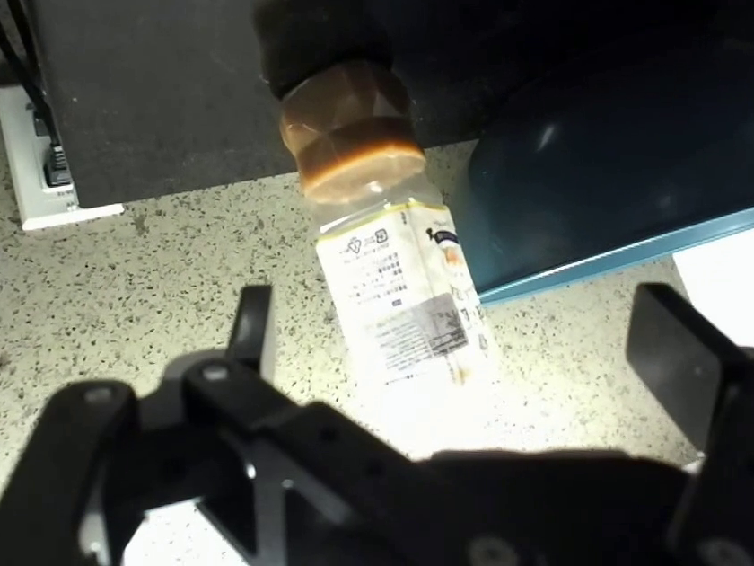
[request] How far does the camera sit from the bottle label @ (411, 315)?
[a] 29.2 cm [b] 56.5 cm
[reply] a
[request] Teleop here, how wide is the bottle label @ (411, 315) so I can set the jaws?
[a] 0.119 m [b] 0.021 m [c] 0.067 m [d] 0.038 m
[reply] c
